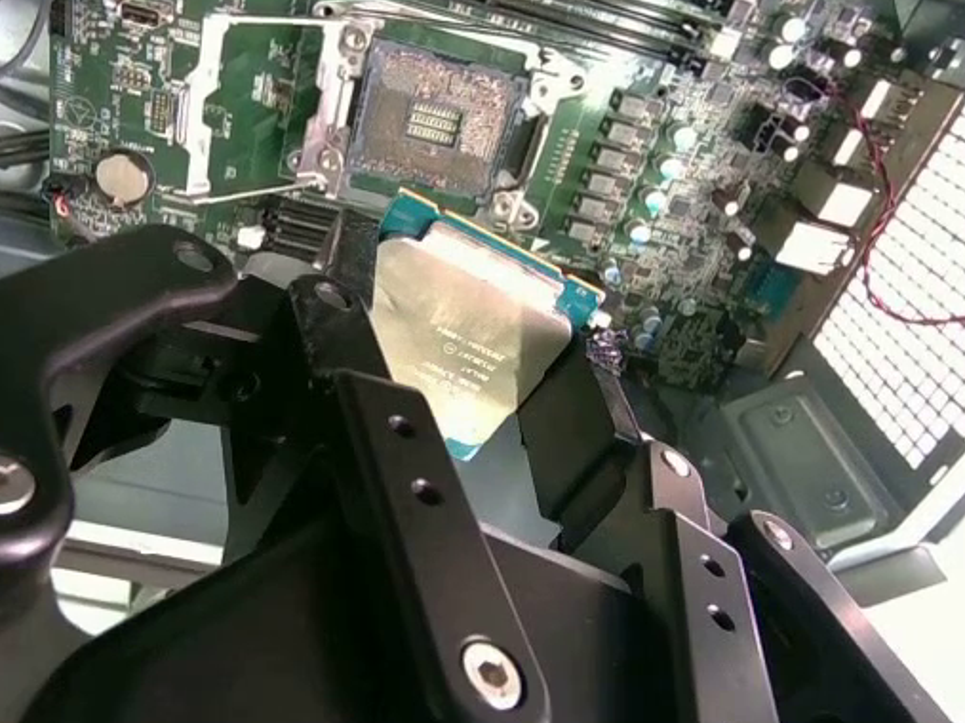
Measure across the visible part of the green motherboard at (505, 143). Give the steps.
True span ~ 29.6 cm
Endpoints: (52, 143), (821, 143)
Span in pixels = 821 - 52 = 769 px
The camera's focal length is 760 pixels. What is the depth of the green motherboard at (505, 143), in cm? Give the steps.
Depth = focal length * true span / span in pixels = 760 * 29.6 / 769 = 29.3 cm
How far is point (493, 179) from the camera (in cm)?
29.6
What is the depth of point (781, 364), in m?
0.308
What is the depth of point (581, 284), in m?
0.146
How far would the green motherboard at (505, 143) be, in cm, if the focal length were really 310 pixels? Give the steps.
Depth = focal length * true span / span in pixels = 310 * 29.6 / 769 = 11.9 cm
